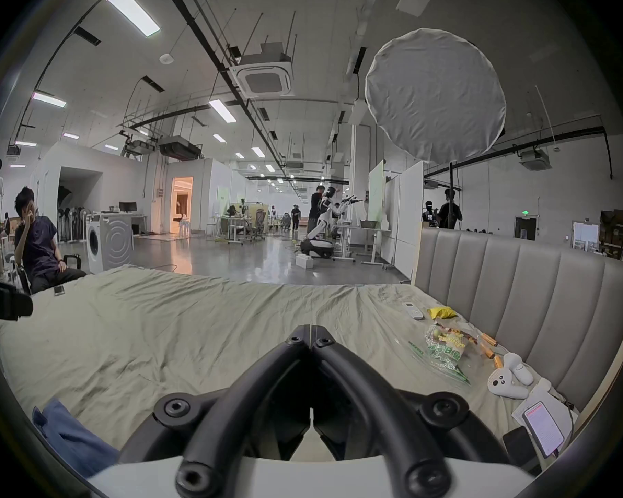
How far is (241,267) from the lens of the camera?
3194 millimetres

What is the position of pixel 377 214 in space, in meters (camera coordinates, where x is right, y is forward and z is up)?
(1.391, 3.922, 0.717)

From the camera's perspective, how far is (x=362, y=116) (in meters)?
3.916

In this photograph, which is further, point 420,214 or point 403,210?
point 403,210

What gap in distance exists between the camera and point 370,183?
14.777ft

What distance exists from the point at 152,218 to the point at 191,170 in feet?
7.668

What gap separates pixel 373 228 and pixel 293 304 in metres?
3.353

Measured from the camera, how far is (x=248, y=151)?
23.223ft

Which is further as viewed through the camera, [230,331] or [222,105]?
[222,105]

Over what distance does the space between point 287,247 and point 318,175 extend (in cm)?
396.2

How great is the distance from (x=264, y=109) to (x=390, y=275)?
683.3 cm

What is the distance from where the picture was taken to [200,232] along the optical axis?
21.282 ft

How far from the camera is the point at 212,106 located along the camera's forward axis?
130.96 inches

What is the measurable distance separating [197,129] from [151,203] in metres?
3.241

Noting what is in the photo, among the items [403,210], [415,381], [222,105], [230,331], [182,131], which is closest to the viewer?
[415,381]

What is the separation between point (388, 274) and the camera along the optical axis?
123.77 inches

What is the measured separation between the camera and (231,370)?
37.6cm

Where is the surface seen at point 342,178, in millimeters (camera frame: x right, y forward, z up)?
(1206, 7226, 2751)

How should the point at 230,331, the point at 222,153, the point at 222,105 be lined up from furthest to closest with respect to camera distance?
the point at 222,153
the point at 222,105
the point at 230,331

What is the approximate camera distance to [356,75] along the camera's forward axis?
3164 millimetres

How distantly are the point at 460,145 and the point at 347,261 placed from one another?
3.338 metres

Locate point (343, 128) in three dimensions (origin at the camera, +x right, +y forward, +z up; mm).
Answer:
(1171, 6204, 4436)

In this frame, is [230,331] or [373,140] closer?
[230,331]
